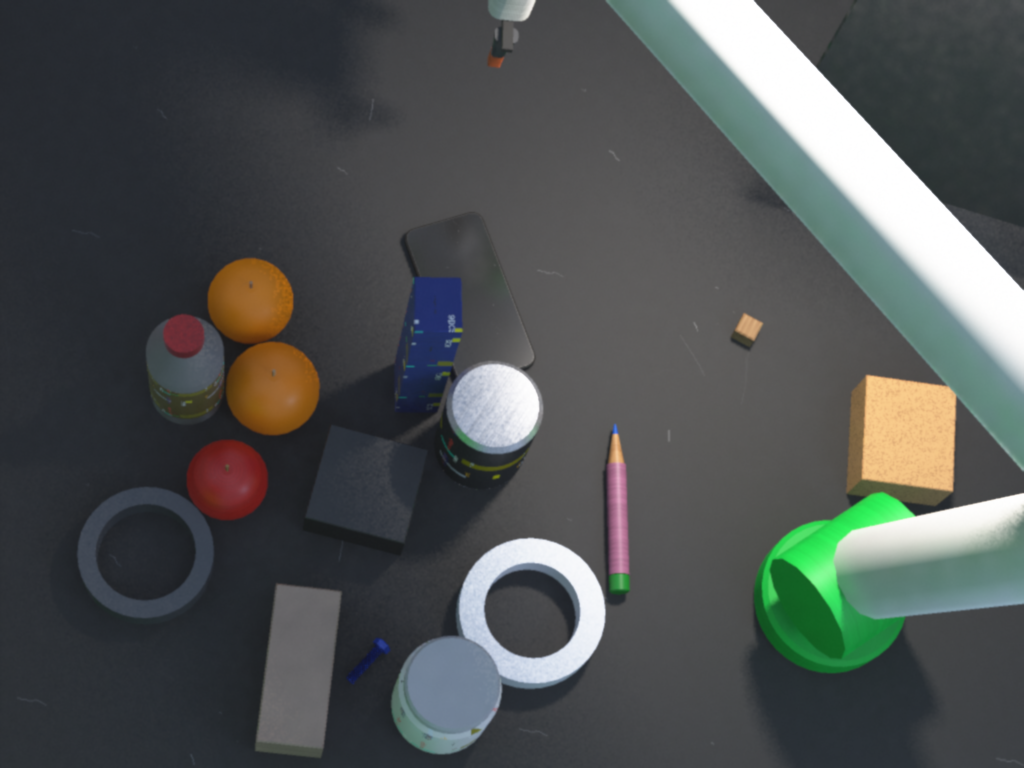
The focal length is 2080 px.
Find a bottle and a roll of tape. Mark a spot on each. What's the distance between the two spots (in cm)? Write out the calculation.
Bottle: at (185, 369), depth ≈ 155.5 cm
Roll of tape: at (560, 570), depth ≈ 163.1 cm
Offset across the image ≈ 32.3 cm
Depth offset = 163.1 − 155.5 = 7.6 cm
Total distance = √(offset across the image² + depth offset²) = √(32.3² + 7.6²) = 33.2 cm
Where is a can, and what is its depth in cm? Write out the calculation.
Position in the image: (487, 424)
Opposite edges: (443, 410), (532, 440)
Span in the image = √((532 − 443)² + (440 − 410)²) = 94 px
Real span ≈ 7.1 cm
Distance from the camera = focal length × real span / span in the image = 2080 × 7.1 / 94 = 157.1 cm
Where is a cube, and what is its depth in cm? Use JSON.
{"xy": [746, 330], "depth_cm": 172.2}
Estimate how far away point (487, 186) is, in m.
1.753
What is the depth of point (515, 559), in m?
1.629
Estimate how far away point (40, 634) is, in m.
1.588
